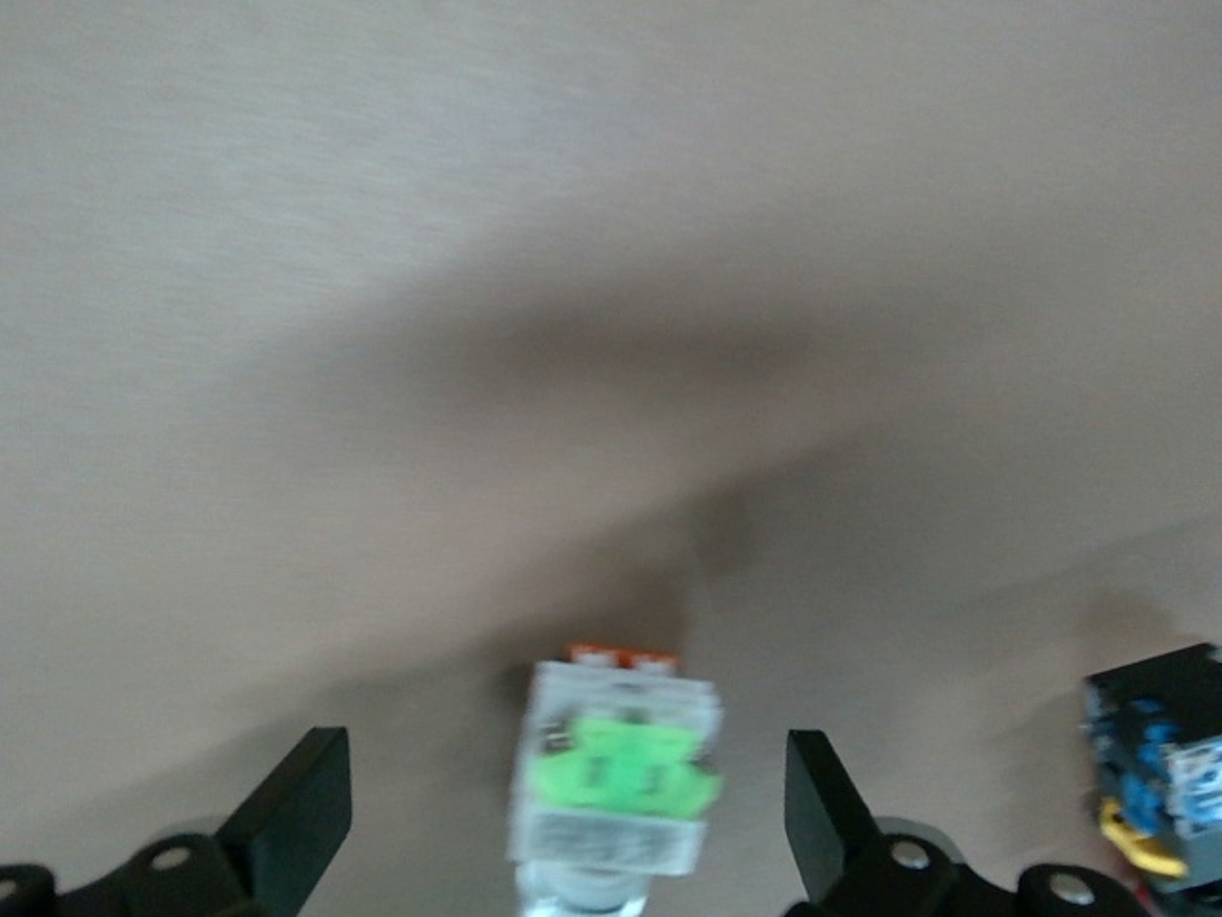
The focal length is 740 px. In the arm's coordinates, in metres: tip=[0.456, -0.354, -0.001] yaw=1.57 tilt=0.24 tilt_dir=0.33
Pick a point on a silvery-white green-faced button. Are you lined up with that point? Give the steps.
Silvery-white green-faced button: pixel (615, 774)
Spot straight below the gripper: (570, 746)
Error right in the picture ≈ 0.009 m
Error up in the picture ≈ 0.005 m (measured in the arm's xy plane; from this camera angle, the point appears below the landing spot)
Picture right, in the arm's axes = (cos(yaw), sin(yaw)) = (cos(1.57), sin(1.57)) = (0.001, 1.000)
Picture up, in the arm's axes = (-sin(yaw), cos(yaw)) = (-1.000, 0.001)
Move = error right × picture right + error up × picture up = 0.009 × (0.001, 1.000) + 0.005 × (-1.000, 0.001) = (-0.005, 0.009) m
Goal = tip + move = (0.456, -0.354) + (-0.005, 0.009) = (0.451, -0.345) m
Distance to move = √((-0.005)² + 0.009²) = 0.010 m
Lined up (within 0.02 m)? 0.010 < 0.02, so yes
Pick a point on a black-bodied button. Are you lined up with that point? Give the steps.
Black-bodied button: pixel (1163, 755)
Spot straight below the gripper: (570, 746)
Error right in the picture ≈ 0.133 m
Error up in the picture ≈ -0.006 m
Picture right, in the arm's axes = (cos(yaw), sin(yaw)) = (cos(1.57), sin(1.57)) = (0.001, 1.000)
Picture up, in the arm's axes = (-sin(yaw), cos(yaw)) = (-1.000, 0.001)
Move = error right × picture right + error up × picture up = 0.133 × (0.001, 1.000) + (-0.006) × (-1.000, 0.001) = (0.006, 0.133) m
Goal = tip + move = (0.456, -0.354) + (0.006, 0.133) = (0.462, -0.221) m
Distance to move = √(0.006² + 0.133²) = 0.133 m
Lined up (within 0.02 m)? 0.133 ≥ 0.02, so no
